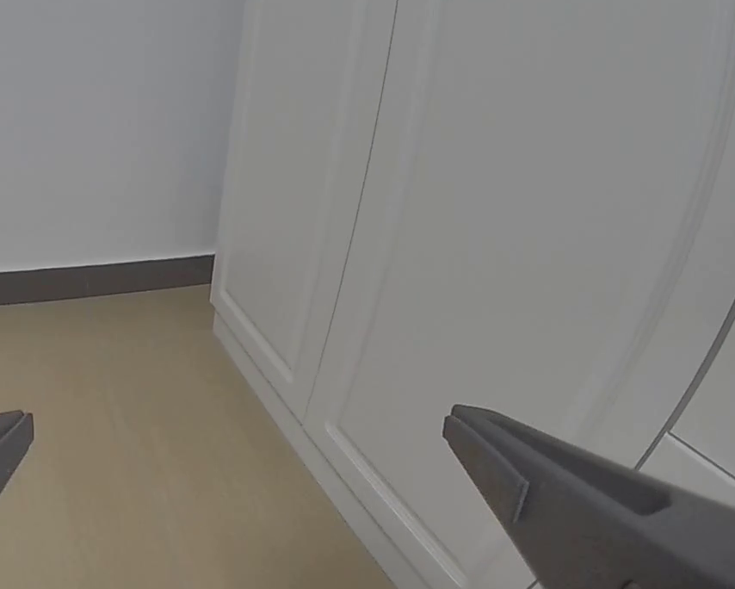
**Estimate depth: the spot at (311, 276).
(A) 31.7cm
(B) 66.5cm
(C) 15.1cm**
B

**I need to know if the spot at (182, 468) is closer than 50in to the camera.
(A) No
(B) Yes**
B

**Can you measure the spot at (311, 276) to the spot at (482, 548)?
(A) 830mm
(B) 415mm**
B

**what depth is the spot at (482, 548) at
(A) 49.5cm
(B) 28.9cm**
A

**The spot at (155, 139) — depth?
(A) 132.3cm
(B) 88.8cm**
B

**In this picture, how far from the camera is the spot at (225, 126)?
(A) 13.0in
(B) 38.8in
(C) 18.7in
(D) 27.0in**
B

